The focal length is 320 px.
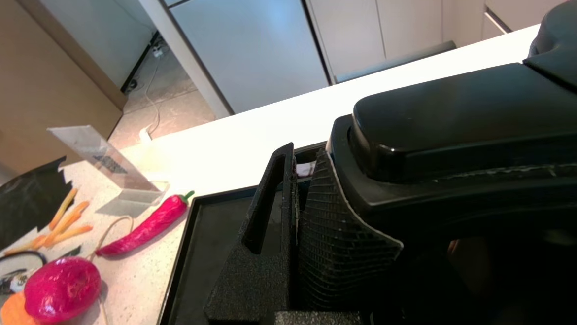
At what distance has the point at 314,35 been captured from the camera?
5.671ft

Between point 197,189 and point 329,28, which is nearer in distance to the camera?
point 197,189

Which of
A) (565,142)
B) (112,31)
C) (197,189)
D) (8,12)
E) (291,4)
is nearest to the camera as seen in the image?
(565,142)

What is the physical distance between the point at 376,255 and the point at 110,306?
0.478 metres

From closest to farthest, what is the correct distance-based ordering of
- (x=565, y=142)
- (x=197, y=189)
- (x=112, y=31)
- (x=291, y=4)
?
(x=565, y=142)
(x=197, y=189)
(x=291, y=4)
(x=112, y=31)

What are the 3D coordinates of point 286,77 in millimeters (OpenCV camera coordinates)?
(-9, -494, 1876)

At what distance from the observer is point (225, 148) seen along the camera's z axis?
22.33 inches

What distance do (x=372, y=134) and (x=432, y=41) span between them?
1.987m

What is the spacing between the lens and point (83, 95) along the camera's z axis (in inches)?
100.65

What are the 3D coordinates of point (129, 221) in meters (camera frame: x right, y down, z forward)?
(-0.260, 0.097, 0.527)

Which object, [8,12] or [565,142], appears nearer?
[565,142]

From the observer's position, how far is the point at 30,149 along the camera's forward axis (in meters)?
2.080

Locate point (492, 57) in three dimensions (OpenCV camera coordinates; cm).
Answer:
(31.4, -16.1, 48.2)

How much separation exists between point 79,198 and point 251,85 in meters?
1.409

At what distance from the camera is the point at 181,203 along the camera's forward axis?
0.477 metres

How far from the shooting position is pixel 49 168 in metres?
0.752

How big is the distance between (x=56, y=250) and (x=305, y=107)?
49.1 cm

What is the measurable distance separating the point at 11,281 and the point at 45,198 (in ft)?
0.789

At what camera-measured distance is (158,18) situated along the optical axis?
5.277 ft

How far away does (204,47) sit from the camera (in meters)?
1.731

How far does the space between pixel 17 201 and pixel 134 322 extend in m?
0.508

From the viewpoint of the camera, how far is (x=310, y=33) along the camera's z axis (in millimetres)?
1681

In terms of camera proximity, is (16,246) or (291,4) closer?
(16,246)
